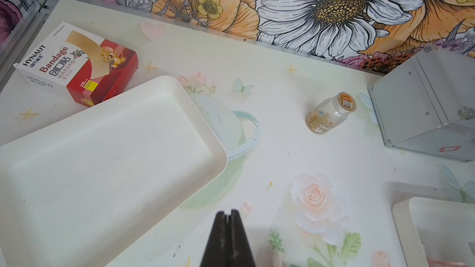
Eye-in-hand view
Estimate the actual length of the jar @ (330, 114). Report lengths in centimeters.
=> approx. 10.3 cm
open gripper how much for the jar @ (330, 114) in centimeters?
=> approx. 5.0 cm
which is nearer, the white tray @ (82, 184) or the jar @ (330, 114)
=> the white tray
